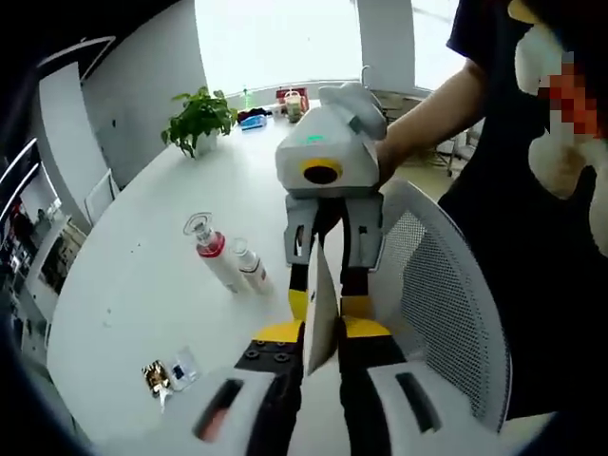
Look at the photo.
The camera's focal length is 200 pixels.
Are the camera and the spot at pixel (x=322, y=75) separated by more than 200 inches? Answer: no
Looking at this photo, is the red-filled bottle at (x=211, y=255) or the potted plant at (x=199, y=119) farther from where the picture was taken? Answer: The potted plant is the more distant one.
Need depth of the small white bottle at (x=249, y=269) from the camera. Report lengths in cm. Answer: The small white bottle at (x=249, y=269) sits about 26.8 centimeters away.
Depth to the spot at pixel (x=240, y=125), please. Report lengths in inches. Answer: It's 45.4 inches away.
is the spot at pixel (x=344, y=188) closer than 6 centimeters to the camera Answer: no
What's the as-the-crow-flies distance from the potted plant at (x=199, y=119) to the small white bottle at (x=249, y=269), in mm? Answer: Roughly 797 millimeters in a straight line.
